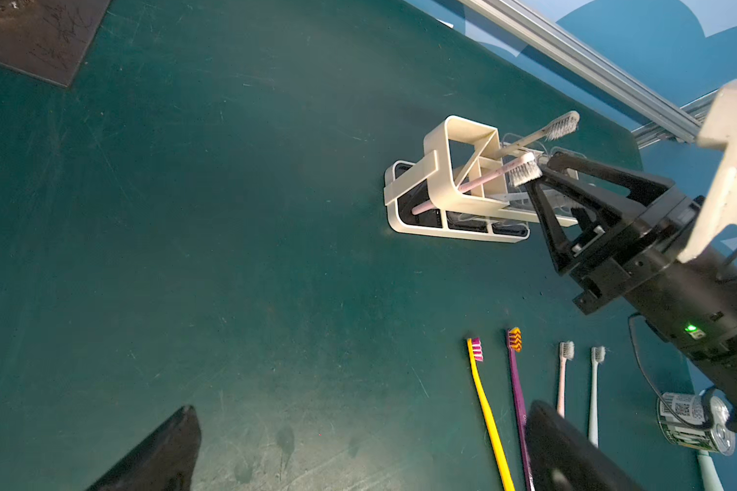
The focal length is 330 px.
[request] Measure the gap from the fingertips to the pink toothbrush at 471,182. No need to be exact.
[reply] 22 centimeters
